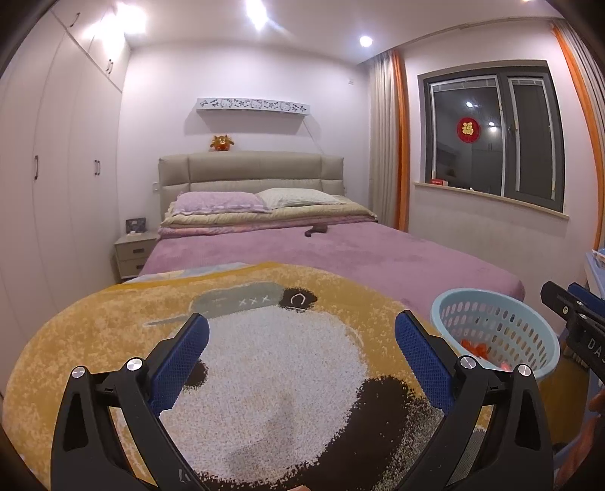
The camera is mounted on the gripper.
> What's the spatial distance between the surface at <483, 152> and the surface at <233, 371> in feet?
Roughly 7.7 feet
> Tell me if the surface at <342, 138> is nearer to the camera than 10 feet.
Yes
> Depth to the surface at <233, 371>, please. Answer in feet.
Roughly 0.6 feet
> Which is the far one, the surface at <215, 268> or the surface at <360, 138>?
The surface at <360, 138>
